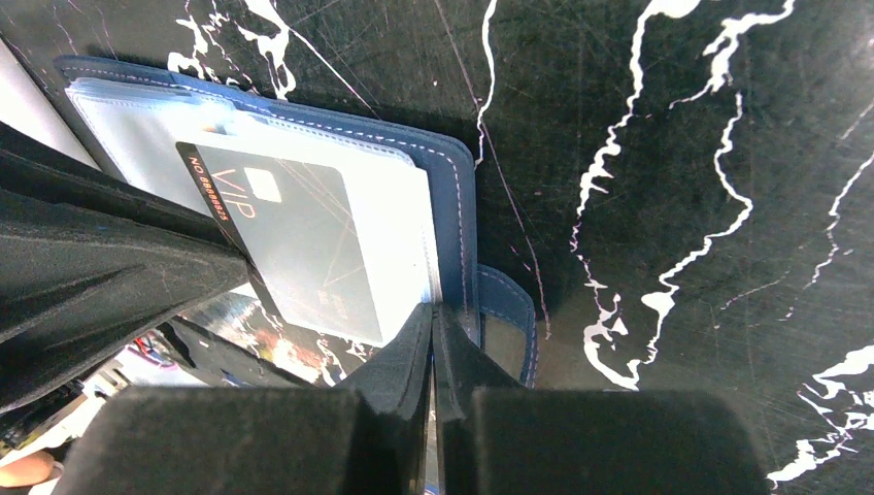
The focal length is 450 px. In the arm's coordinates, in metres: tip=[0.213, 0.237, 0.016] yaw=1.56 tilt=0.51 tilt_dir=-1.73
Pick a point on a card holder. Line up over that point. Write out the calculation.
Card holder: pixel (477, 289)
Where the gripper would land: (439, 299)
Gap right in the image ≈ 0.015 m
Gap up in the image ≈ 0.018 m
Image right, in the arm's axes = (cos(yaw), sin(yaw)) = (cos(1.56), sin(1.56)) = (0.011, 1.000)
Image up, in the arm's axes = (-sin(yaw), cos(yaw)) = (-1.000, 0.011)
Move = gap right × image right + gap up × image up = 0.015 × (0.011, 1.000) + 0.018 × (-1.000, 0.011) = (-0.018, 0.015) m
Goal = tip + move = (0.213, 0.237) + (-0.018, 0.015) = (0.195, 0.252) m
Length of the move = √((-0.018)² + 0.015²) = 0.023 m
Lined up to begin with (within 0.02 m)? 0.023 ≥ 0.02, so no
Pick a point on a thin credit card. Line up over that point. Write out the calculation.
Thin credit card: pixel (277, 198)
Where the gripper would land: (439, 299)
Gap right in the image ≈ -0.046 m
Gap up in the image ≈ 0.037 m
Image right, in the arm's axes = (cos(yaw), sin(yaw)) = (cos(1.56), sin(1.56)) = (0.011, 1.000)
Image up, in the arm's axes = (-sin(yaw), cos(yaw)) = (-1.000, 0.011)
Move = gap right × image right + gap up × image up = -0.046 × (0.011, 1.000) + 0.037 × (-1.000, 0.011) = (-0.038, -0.046) m
Goal = tip + move = (0.213, 0.237) + (-0.038, -0.046) = (0.175, 0.191) m
Length of the move = √((-0.038)² + (-0.046)²) = 0.060 m
Lined up to begin with (within 0.02 m)? 0.060 ≥ 0.02, so no
